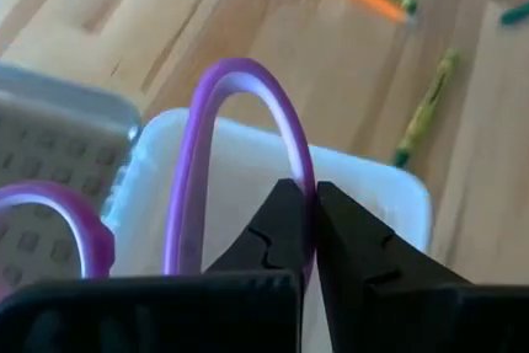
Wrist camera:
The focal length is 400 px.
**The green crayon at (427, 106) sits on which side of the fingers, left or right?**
Right

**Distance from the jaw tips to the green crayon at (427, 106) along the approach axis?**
13.4 cm

